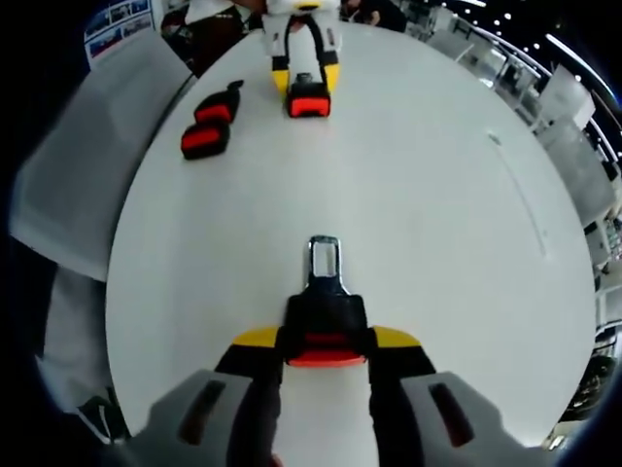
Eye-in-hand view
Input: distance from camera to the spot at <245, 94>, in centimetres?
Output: I'd say 24.8 centimetres.
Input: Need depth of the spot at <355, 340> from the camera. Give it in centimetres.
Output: I'd say 10.7 centimetres.
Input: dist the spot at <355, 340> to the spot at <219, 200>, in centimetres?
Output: I get 15.8 centimetres.
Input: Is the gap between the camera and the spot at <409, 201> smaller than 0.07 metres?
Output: No.
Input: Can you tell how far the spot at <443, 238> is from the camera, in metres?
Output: Somewhere near 0.170 metres.
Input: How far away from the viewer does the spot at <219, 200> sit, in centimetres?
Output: Its depth is about 17.0 centimetres.
